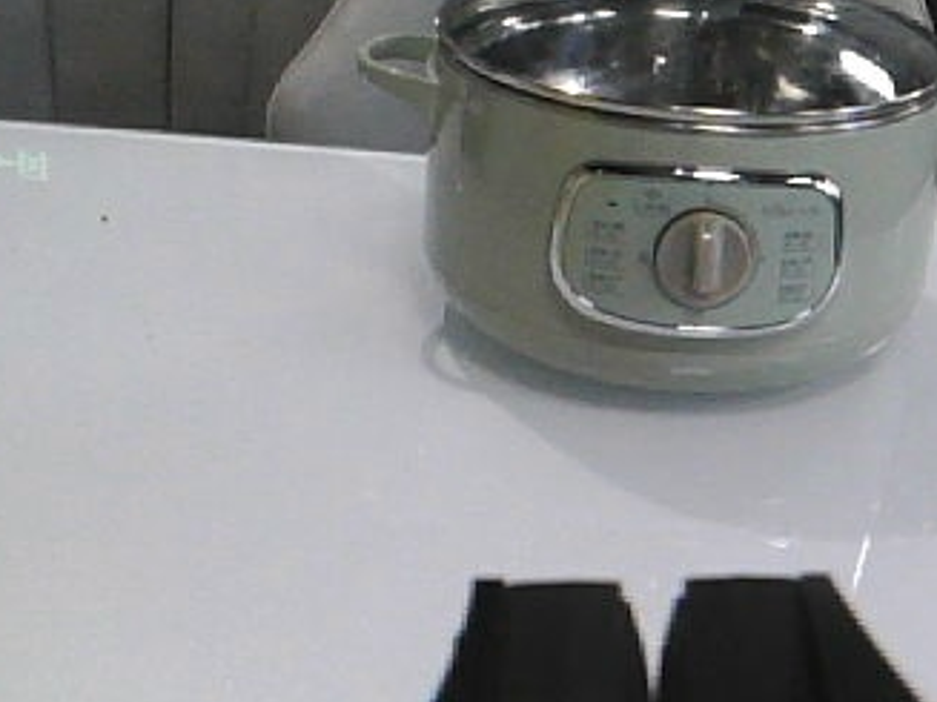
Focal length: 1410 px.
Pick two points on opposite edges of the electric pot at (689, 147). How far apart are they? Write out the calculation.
Physical size ≈ 25.1 cm
Edge pixels: (438, 18), (911, 306)
Size in the image = √((911 - 438)² + (306 - 18)²) = 554 px
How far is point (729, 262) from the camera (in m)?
0.571
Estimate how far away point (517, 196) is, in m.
0.591
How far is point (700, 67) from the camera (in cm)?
60.5
